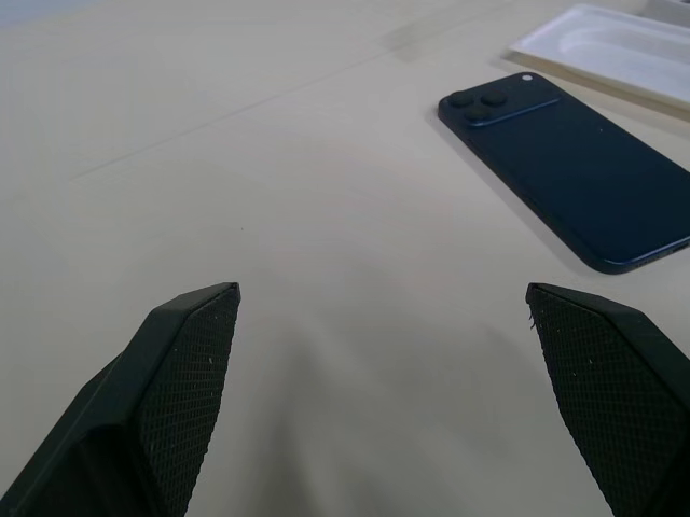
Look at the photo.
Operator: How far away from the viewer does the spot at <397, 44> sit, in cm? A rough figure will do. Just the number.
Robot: 32
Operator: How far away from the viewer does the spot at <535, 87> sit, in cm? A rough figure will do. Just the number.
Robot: 26
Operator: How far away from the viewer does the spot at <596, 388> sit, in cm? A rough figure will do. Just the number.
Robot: 8
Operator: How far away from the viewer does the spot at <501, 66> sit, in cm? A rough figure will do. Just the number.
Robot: 28
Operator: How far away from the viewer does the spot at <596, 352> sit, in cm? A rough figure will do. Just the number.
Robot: 8
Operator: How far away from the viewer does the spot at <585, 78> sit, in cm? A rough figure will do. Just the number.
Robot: 27
